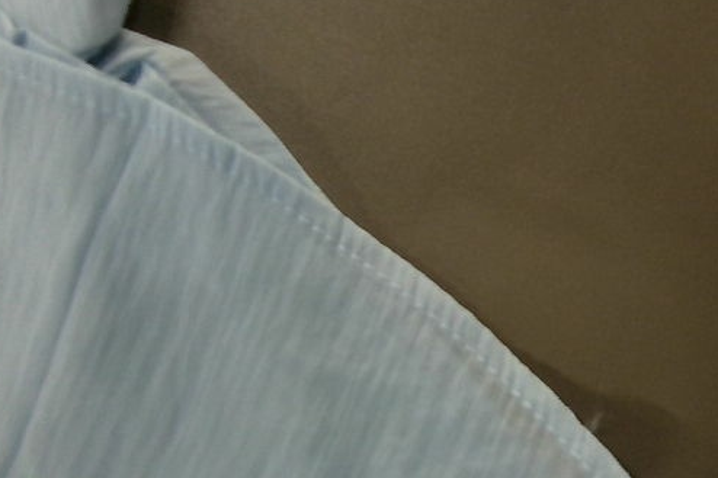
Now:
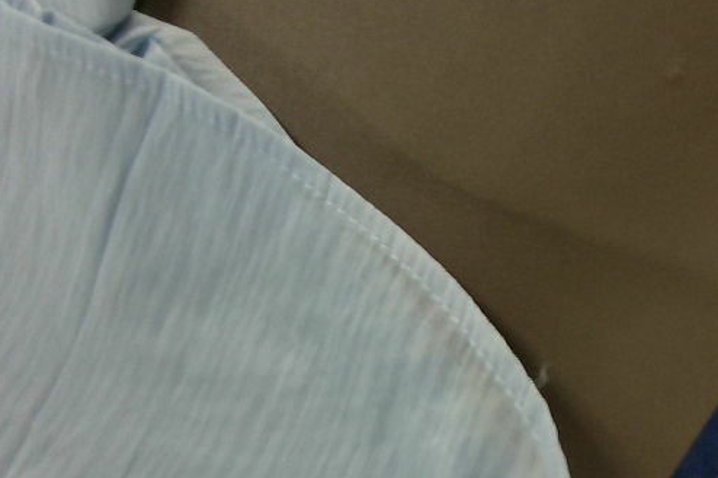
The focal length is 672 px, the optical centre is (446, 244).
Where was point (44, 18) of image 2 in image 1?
[16, 38]
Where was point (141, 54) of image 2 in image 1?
[132, 80]
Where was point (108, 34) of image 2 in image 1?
[93, 56]
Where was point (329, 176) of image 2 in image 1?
[341, 219]
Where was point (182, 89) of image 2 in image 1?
[170, 119]
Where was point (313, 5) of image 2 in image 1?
[329, 18]
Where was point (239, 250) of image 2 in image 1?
[237, 303]
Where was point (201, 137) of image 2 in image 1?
[196, 169]
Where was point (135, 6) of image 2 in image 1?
[126, 24]
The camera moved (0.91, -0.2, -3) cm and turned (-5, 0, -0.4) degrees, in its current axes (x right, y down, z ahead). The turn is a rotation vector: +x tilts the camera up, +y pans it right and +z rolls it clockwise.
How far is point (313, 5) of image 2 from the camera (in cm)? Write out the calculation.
Same point in image 1: (329, 18)
Lens distortion: small
With the camera's turn undone = (329, 18) rotated by (5, 0, 0.4) degrees = (327, -50)
Disparity in y = -50 - 5 = -55 px
Pixels from centre = -50 - 244 = -294 px
Depth = (focal length * move down - pixels from centre * move ahead) / disparity = (672 * (-0.2) - (-294) * (-3)) / (-55) = (-134.4 - 882) / (-55) = -1016.4 / (-55) = 18.5 cm
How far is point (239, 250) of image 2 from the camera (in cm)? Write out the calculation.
Same point in image 1: (237, 303)
Lens distortion: small
With the camera's turn undone = (237, 303) rotated by (5, 0, 0.4) degrees = (238, 243)
Disparity in y = 243 - 250 = -7 px, too small to triangulate
Estimated depth ≈ 18.5 cm
